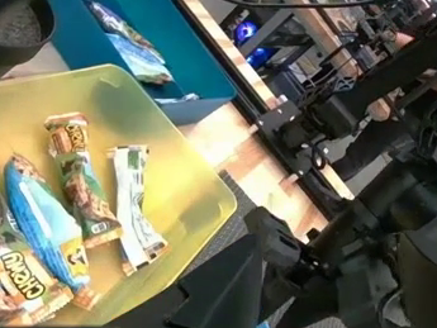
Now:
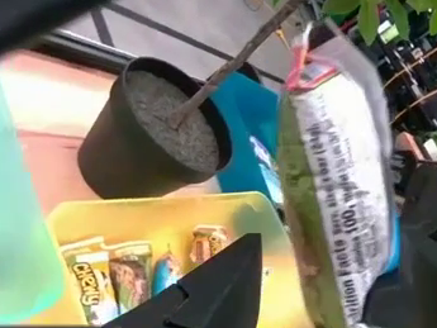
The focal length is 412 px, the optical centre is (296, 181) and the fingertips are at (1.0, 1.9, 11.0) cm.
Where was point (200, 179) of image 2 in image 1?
[24, 57]
